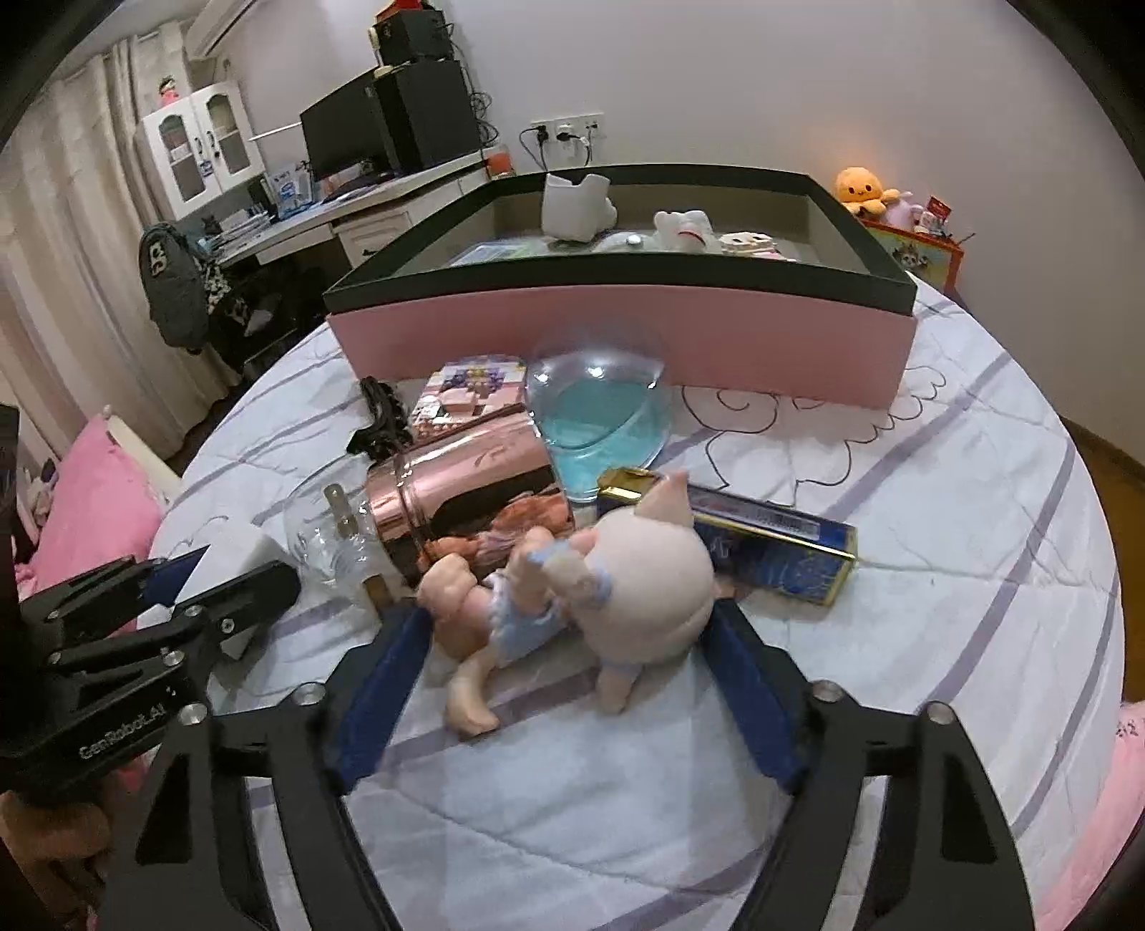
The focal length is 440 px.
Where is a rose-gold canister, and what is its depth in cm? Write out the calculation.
Position in the image: (466, 493)
Edges: (381, 539), (552, 466)
Span in the image = sqrt((552 - 381)^2 + (539 - 466)^2) = 186 px
True span ≈ 5.0 cm
Distance from the camera = focal length * true span / span in the image = 440 * 5.0 / 186 = 11.8 cm
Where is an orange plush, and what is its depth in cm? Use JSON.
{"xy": [860, 192], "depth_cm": 71.4}
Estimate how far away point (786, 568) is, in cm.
10.3
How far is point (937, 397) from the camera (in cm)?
14.9
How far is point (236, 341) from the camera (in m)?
1.366
